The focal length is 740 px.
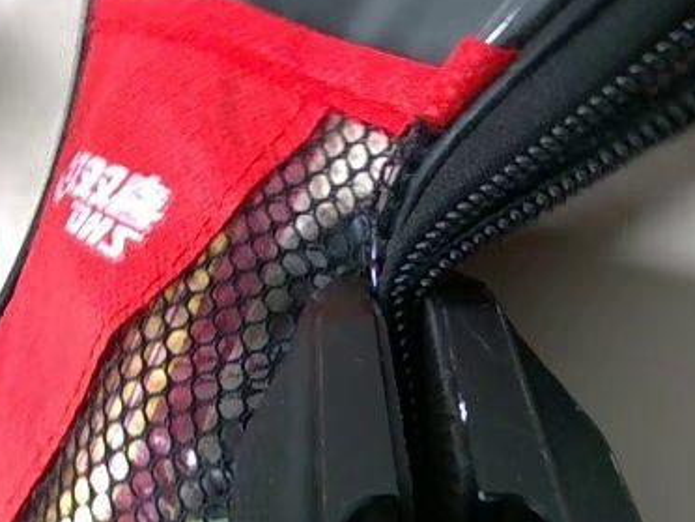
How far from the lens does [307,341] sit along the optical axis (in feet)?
0.242

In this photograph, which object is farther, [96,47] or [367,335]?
[96,47]

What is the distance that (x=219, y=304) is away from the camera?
4.33 inches

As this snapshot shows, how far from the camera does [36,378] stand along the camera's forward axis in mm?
139

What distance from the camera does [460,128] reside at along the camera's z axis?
8.2 centimetres

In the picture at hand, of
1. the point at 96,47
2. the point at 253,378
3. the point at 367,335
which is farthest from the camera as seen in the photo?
the point at 96,47

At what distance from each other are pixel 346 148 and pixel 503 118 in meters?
0.029

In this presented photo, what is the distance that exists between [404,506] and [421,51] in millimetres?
65

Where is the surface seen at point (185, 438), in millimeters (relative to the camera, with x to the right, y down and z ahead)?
(-23, 26, 106)

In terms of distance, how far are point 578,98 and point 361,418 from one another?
3.9 centimetres

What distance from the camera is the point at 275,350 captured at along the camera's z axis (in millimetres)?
101

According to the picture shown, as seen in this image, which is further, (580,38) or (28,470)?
(28,470)

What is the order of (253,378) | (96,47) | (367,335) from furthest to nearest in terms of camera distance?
1. (96,47)
2. (253,378)
3. (367,335)

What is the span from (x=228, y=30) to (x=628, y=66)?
73 mm

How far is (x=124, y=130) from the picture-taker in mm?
133

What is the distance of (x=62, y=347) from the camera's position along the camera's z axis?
13.4 centimetres

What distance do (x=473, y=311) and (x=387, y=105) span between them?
3.4 centimetres

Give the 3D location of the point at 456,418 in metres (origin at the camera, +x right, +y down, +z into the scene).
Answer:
(0.010, 0.014, 0.068)

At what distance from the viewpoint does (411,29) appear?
0.106 m

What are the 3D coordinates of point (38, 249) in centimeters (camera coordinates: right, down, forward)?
(-6.5, -0.2, 15.2)

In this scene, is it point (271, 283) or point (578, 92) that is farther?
point (271, 283)

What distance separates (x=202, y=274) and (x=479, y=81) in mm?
53

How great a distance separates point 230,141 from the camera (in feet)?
0.385
